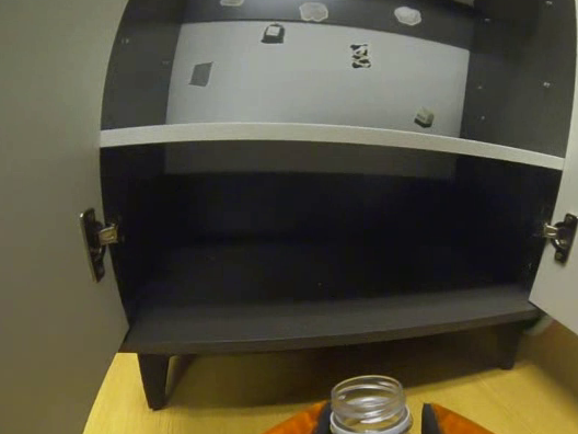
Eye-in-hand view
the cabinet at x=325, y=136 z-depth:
9.8 in.
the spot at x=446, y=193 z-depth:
20.6 in.
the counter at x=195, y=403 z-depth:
12.9 in.
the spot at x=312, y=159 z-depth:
19.8 in.
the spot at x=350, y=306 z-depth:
12.8 in.
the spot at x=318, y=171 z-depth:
20.0 in.
